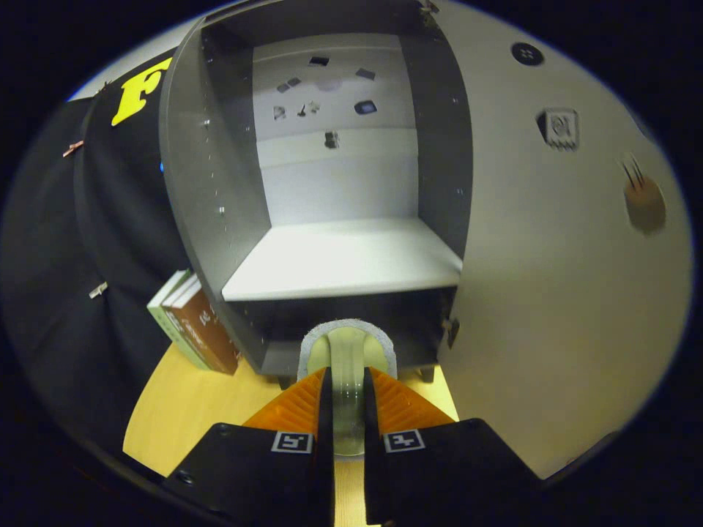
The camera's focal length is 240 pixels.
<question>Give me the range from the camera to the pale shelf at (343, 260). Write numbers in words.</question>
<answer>three hundred seventy millimetres</answer>
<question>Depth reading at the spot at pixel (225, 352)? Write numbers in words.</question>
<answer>four hundred sixty-four millimetres</answer>
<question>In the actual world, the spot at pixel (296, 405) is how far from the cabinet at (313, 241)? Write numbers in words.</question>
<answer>three hundred seventy-three millimetres</answer>
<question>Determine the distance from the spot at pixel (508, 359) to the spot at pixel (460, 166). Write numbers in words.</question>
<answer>two hundred ninety millimetres</answer>
